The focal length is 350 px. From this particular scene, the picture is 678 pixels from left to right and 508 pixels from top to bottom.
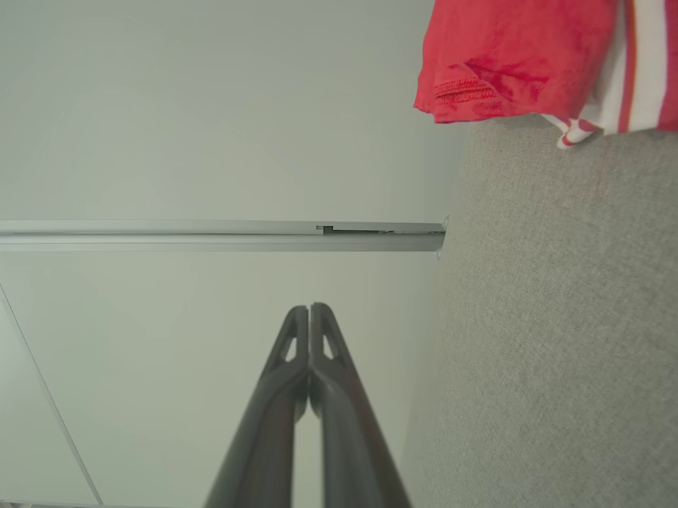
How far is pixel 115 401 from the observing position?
87.6cm

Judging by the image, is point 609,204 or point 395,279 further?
point 395,279

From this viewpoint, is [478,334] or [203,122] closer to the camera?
[478,334]

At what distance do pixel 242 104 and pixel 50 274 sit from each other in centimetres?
58.9

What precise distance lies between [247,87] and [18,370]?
95.6 cm

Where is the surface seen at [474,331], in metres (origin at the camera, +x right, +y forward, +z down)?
(0.110, 0.294, 0.064)

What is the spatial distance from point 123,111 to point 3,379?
844 mm

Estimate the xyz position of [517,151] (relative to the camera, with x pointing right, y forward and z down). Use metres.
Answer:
(0.120, 0.254, -0.070)

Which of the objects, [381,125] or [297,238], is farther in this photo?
[297,238]

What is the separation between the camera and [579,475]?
0.563 feet

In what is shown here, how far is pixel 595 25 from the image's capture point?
0.476 feet

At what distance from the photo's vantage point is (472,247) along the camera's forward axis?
0.312 m

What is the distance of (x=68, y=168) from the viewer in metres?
0.646

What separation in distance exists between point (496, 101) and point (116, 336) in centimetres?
91.7

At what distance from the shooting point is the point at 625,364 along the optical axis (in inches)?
6.09

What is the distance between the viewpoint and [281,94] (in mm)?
627

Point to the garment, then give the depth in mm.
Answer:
(523,56), 181 mm

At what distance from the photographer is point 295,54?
60.5 centimetres
